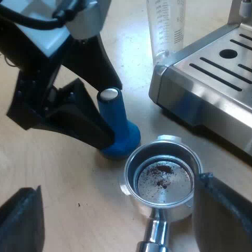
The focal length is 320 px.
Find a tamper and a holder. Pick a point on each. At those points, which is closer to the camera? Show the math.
Tamper: pixel (113, 118), depth ≈ 31.4 cm
Holder: pixel (169, 140), depth ≈ 25.9 cm
Depths: 25.9 < 31.4
Answer: holder
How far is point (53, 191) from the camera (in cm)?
32.5
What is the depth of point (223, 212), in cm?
9.3
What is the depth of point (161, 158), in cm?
26.9
